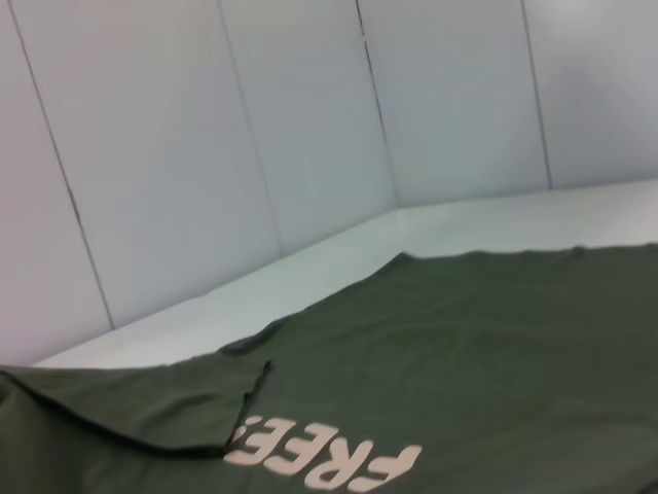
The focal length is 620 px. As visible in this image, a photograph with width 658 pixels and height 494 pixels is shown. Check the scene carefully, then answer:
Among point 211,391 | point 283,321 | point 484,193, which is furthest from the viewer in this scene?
point 484,193

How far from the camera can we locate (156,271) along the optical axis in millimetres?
1048

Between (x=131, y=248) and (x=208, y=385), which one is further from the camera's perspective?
(x=131, y=248)

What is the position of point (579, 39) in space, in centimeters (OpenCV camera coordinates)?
(42.8, -36.7, 110.2)

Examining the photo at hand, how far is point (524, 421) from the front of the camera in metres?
0.416

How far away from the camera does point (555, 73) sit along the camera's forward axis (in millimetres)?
1146

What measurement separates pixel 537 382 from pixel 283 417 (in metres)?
0.204

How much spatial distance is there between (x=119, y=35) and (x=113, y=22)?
0.021 m

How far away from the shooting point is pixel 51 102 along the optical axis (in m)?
0.924

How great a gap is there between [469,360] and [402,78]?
95.3 cm

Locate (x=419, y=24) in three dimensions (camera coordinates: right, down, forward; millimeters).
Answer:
(176, -465, 1295)

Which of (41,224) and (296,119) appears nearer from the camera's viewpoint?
(41,224)

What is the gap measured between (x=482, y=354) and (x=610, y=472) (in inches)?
8.02

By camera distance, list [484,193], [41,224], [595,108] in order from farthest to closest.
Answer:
1. [484,193]
2. [595,108]
3. [41,224]

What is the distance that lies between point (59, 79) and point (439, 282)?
631 mm

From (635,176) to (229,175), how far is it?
28.65 inches

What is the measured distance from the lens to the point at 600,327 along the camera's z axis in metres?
0.540

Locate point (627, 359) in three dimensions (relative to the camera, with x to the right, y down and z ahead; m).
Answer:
(0.218, 0.082, 0.469)

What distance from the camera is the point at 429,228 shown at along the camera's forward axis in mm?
1170

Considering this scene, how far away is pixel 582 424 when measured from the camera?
397mm

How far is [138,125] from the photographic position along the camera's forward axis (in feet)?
3.355

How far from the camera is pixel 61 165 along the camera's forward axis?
0.936m

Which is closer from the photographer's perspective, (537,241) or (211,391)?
(211,391)
